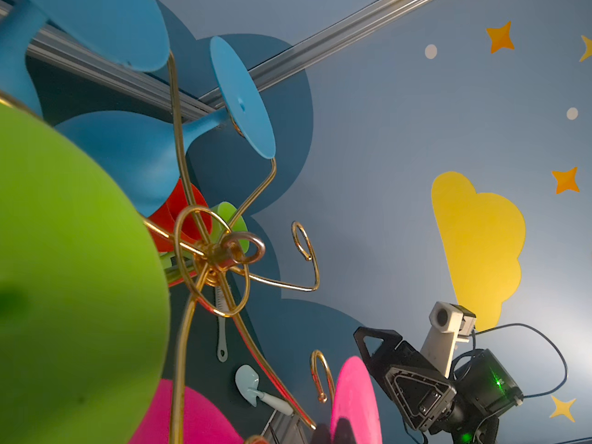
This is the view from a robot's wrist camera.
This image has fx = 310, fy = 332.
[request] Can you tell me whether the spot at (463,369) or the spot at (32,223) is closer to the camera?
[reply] The spot at (32,223) is in front.
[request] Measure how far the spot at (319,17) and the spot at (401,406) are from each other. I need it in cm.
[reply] approx 64.5 centimetres
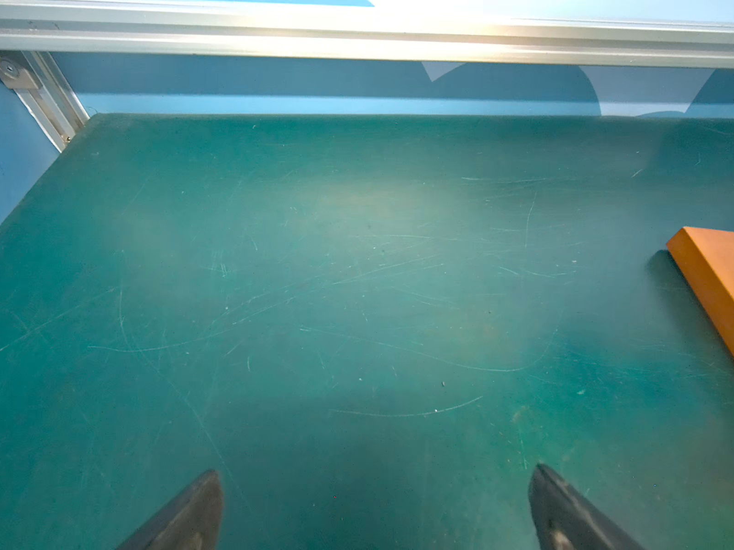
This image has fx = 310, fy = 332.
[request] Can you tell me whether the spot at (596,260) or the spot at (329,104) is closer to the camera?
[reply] The spot at (596,260) is in front.
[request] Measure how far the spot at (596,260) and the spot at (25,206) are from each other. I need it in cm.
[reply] approx 44.2 centimetres
